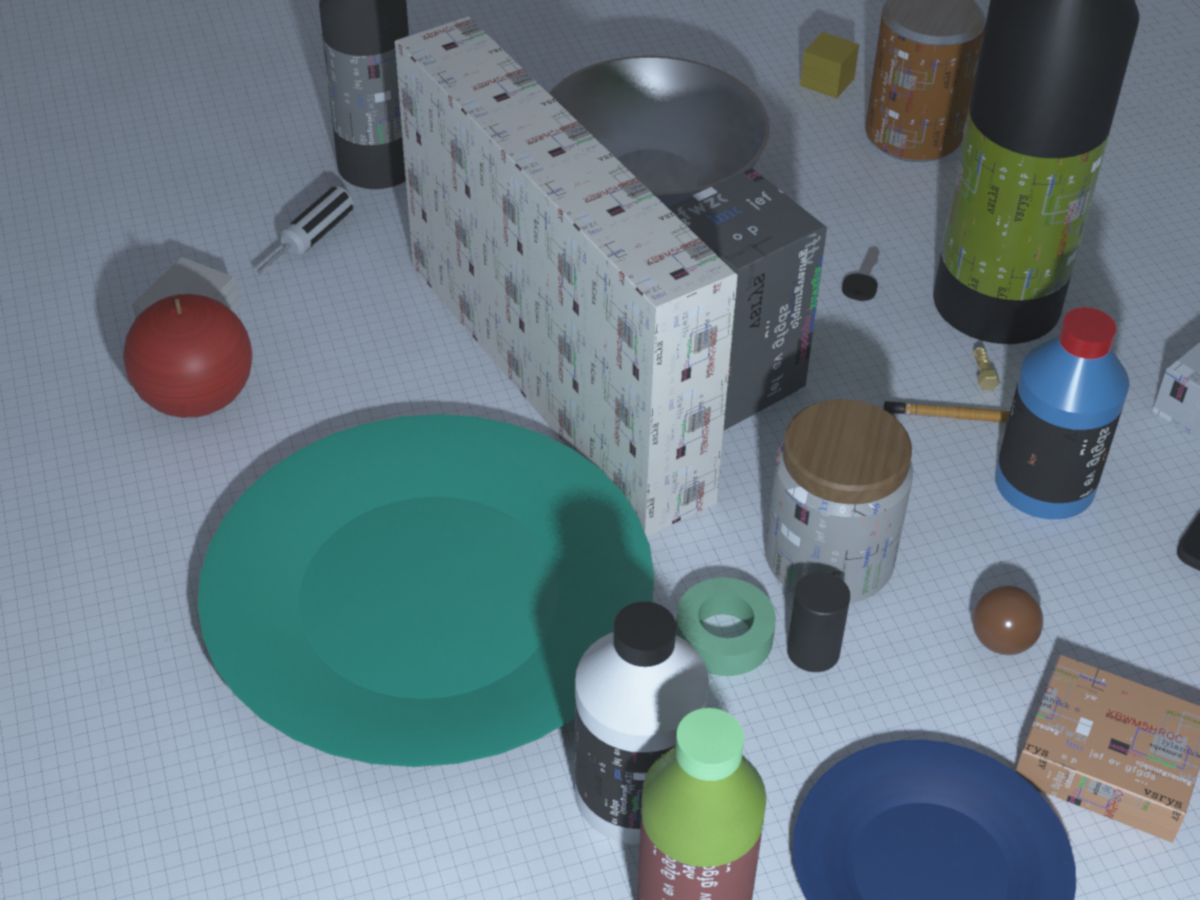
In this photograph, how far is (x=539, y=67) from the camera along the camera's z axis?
1.43 metres

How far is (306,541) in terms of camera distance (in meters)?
1.08

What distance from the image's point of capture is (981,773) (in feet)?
3.16

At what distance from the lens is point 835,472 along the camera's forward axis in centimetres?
99.0

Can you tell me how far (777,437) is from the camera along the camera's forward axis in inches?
45.33

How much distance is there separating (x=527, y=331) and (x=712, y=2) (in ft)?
1.63

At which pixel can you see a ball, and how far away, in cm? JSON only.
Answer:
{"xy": [1007, 620], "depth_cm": 100.7}

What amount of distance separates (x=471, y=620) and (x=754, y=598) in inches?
6.43

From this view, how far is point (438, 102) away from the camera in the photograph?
3.620ft

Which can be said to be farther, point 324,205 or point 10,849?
point 324,205

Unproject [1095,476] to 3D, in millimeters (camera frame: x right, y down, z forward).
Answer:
(299, 16, 1089)

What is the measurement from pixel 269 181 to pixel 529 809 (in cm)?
57.1

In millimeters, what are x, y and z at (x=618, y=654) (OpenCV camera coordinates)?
(9, 98, 868)

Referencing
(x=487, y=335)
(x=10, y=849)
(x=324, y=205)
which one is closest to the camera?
(x=10, y=849)

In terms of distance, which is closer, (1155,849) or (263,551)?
(1155,849)

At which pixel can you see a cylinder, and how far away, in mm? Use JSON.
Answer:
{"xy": [818, 621], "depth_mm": 990}

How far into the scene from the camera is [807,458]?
997mm

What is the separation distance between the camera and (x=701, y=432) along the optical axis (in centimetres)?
105.3

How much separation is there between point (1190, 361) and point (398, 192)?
56.5cm
